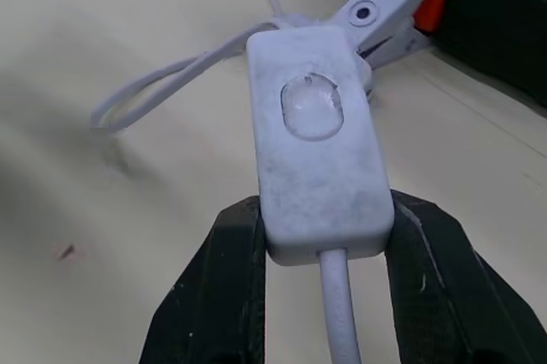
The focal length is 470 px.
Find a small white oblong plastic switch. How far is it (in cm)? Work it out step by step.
Position in the image: (324, 186)
Edges: (256, 151), (376, 136)
Span in the image = √((376 - 256)² + (151 - 136)²) = 121 px
Physical span ≈ 2.4 cm
Depth = focal length × physical span / span in the image = 470 × 2.4 / 121 = 9.3 cm
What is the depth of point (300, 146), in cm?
9.1
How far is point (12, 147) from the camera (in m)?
0.22
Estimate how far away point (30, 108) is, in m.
0.24
